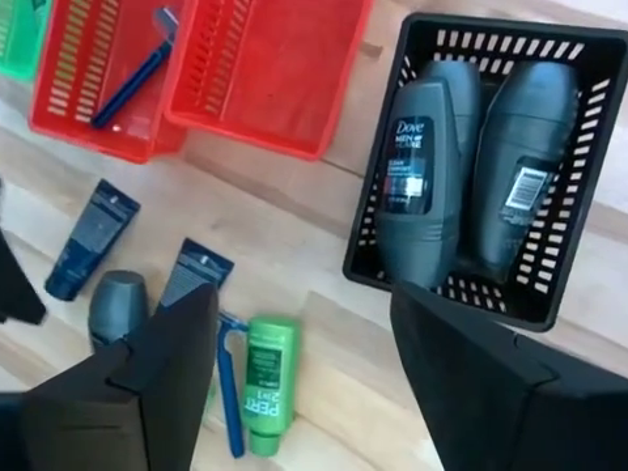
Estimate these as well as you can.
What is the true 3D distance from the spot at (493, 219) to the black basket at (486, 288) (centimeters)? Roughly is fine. 5
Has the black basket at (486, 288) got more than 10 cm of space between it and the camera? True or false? true
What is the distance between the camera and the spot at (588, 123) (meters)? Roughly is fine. 0.24
